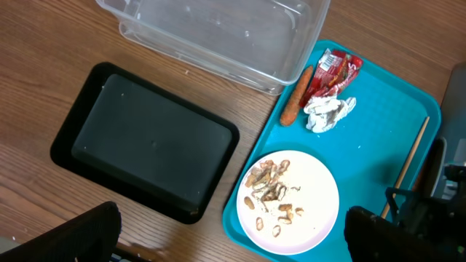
Operator: Assume the red wrapper stays where it is. Does the gripper need to move right to align with it?
Robot: Yep.
Operator: Given the fingertips' 0.9 m straight-line range, does the teal tray seen at (362, 148) lie in range?
Robot: Yep.
Operator: With the plate seen at (308, 175) held still, would the gripper need to move right to line up with it?
Robot: Yep.
Operator: In the picture, does the path from the teal tray seen at (362, 148) to the red wrapper go down or up?
Robot: Up.
Operator: Which is it in the photo: is the plate seen at (308, 175) up or down from the red wrapper?
Robot: Down.
